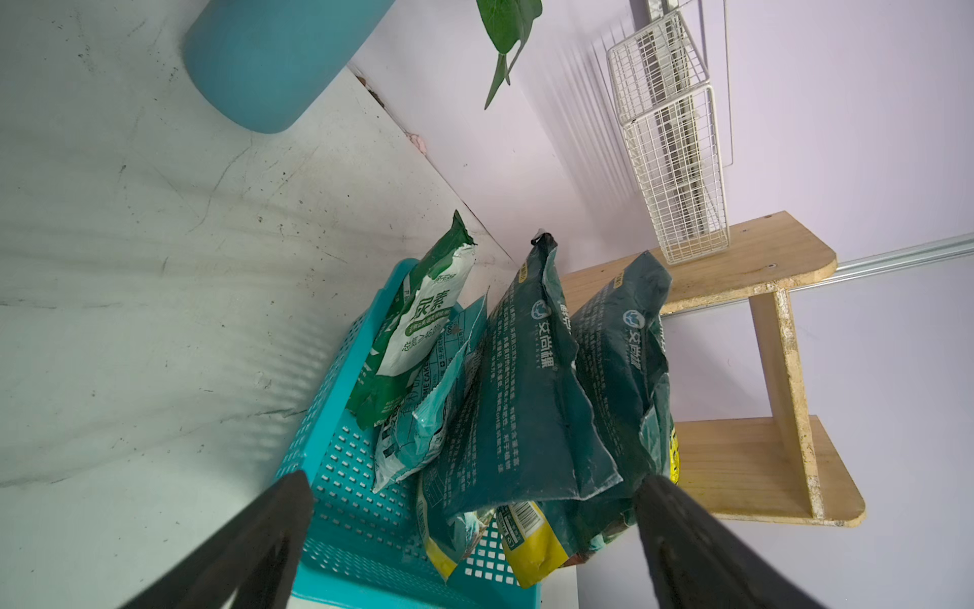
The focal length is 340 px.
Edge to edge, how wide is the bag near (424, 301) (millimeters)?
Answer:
51
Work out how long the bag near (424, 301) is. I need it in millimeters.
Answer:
202
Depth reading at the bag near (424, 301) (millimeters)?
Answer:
276
